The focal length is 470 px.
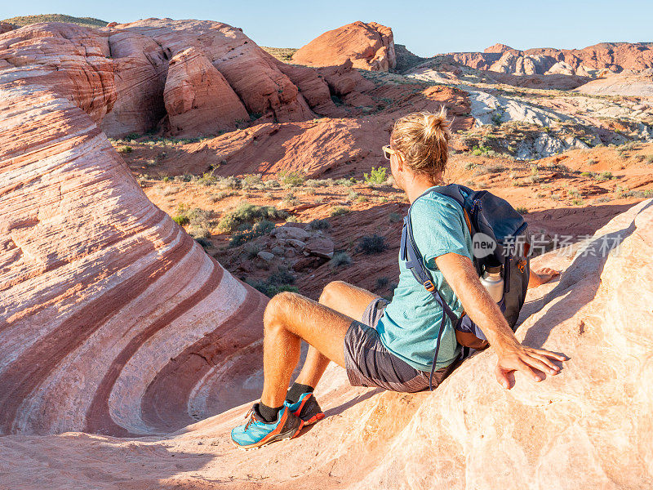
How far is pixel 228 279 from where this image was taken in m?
6.01

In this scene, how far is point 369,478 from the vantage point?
77.0 inches

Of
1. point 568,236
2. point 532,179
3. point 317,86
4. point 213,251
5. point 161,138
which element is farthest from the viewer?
point 317,86

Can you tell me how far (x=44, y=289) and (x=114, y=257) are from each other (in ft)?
2.29

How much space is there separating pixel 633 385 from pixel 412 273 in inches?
35.3

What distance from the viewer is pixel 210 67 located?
2541 cm

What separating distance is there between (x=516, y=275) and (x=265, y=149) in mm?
19609

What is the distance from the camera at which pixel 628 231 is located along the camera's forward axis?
85.4 inches

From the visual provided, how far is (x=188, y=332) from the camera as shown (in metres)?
5.11

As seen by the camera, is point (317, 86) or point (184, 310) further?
point (317, 86)

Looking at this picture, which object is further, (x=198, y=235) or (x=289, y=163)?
(x=289, y=163)

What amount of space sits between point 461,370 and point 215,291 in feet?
13.3

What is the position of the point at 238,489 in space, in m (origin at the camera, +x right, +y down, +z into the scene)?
(-0.40, 1.12, 2.14)

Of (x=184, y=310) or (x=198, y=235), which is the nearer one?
(x=184, y=310)

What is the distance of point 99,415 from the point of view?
3.95 metres

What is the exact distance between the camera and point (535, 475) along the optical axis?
158 cm

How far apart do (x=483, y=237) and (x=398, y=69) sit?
52.0 meters

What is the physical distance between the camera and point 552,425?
1.67 metres

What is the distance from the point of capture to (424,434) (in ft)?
6.31

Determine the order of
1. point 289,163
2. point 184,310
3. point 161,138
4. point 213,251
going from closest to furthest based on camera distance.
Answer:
point 184,310 → point 213,251 → point 289,163 → point 161,138

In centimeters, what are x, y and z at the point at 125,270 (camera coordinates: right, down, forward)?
(-205, 26, 478)

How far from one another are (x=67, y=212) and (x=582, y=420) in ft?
15.4

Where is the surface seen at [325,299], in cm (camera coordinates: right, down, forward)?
(-1, 35, 299)
